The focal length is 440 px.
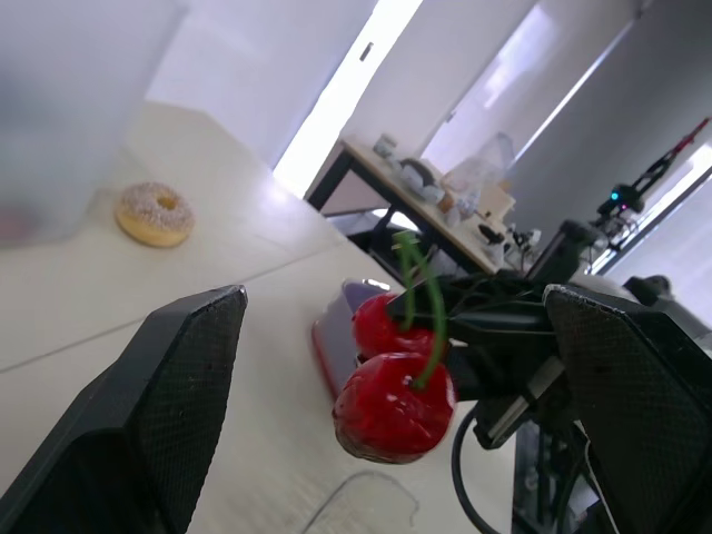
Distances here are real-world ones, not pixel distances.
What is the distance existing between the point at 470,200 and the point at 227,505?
1.38m

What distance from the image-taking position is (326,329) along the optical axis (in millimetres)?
452

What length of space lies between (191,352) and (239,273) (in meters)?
0.44

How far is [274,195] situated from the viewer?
0.74 m

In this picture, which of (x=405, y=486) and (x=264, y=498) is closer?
(x=264, y=498)

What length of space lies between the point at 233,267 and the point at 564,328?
0.45 m

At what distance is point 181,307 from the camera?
7.6cm

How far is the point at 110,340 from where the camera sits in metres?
0.33

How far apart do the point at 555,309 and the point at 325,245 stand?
62.6cm

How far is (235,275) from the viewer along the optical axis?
49.4cm

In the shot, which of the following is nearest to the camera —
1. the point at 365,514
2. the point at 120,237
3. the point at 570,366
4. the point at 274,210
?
the point at 570,366

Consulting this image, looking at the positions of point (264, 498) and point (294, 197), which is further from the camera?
point (294, 197)

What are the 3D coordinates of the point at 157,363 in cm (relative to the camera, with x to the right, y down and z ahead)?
(-2.8, 1.4, 6.2)

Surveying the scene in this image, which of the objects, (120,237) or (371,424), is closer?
(371,424)

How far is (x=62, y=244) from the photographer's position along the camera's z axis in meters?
0.38

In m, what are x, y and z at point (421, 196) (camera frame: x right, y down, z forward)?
(0.211, -0.232, 1.423)

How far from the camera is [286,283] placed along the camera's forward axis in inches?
21.55

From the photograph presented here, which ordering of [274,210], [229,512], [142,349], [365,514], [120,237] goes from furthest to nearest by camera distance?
[274,210]
[120,237]
[365,514]
[229,512]
[142,349]

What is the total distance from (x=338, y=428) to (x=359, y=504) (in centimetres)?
28.9

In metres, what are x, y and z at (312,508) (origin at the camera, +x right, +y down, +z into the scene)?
(-0.032, 0.178, 0.320)

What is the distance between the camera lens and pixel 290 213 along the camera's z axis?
729 millimetres

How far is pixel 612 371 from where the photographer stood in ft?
0.25

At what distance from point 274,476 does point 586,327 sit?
30.0 centimetres
